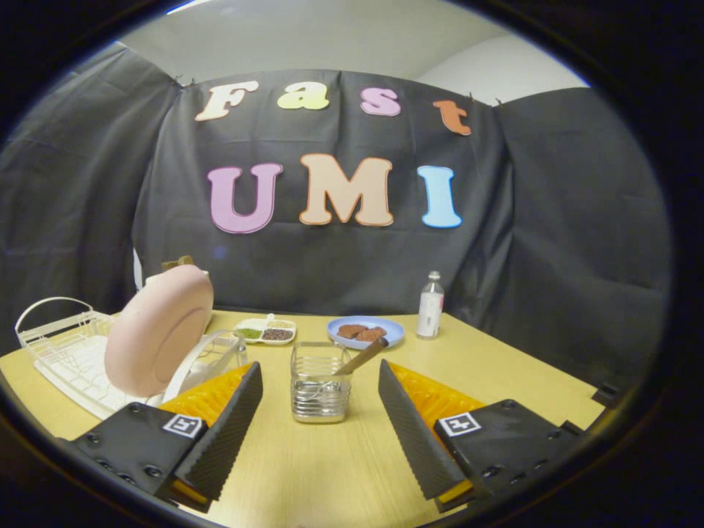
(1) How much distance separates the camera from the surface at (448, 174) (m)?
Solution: About 0.970 m
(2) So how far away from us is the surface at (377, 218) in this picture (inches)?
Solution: About 36.8 in
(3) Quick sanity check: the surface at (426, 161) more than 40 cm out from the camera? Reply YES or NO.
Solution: YES
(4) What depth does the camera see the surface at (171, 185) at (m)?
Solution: About 0.742 m
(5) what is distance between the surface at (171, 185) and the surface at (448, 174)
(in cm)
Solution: About 121.3 cm
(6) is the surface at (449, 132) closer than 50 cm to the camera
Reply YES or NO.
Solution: NO
